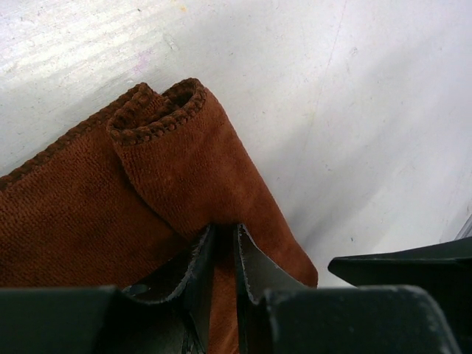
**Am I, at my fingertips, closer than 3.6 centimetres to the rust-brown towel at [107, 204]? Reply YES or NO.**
NO

